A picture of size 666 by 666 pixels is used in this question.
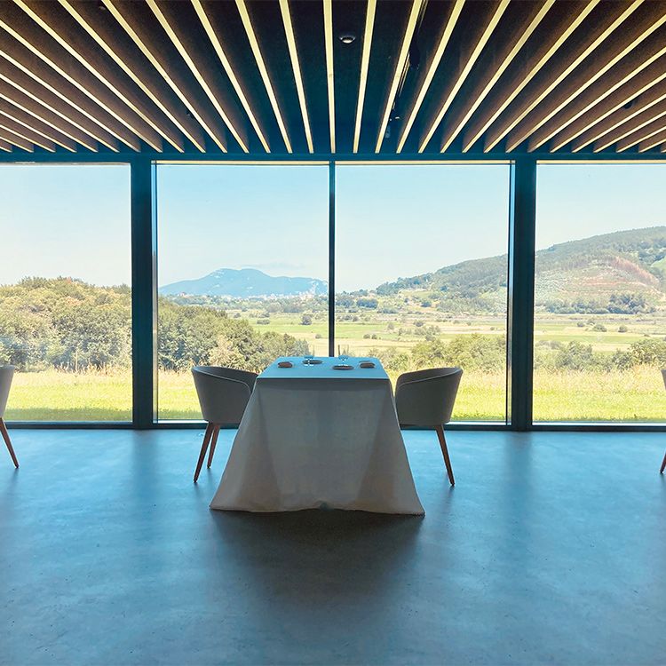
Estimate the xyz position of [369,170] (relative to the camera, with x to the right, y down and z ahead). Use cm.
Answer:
(39, -171, 569)

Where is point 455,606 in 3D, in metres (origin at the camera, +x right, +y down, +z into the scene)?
(0.52, 1.16, 2.30)

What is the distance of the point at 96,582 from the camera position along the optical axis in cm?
249

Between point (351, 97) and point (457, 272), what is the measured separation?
7.20ft

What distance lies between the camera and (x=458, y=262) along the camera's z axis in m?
5.80

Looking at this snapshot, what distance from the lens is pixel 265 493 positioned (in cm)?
331

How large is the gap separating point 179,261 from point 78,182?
135 cm

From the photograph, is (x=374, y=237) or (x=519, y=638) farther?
(x=374, y=237)

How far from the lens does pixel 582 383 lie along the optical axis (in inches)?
227

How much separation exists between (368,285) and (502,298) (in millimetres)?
1429

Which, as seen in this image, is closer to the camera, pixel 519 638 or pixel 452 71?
pixel 519 638

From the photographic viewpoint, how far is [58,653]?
6.50 ft

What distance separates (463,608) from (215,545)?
131 centimetres

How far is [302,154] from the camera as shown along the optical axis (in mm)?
5480

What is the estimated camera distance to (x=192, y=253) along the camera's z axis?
5.78 m

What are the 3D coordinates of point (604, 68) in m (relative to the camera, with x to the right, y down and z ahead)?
(1.68, -1.64, 3.35)

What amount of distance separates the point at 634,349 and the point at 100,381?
567cm

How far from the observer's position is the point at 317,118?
5023mm

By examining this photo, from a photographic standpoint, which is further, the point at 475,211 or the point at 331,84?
the point at 475,211

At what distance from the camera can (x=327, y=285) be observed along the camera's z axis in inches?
225

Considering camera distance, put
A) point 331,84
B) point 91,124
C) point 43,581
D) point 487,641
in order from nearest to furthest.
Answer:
point 487,641, point 43,581, point 331,84, point 91,124

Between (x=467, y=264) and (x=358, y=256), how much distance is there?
118 cm

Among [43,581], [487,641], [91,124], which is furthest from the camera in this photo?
[91,124]
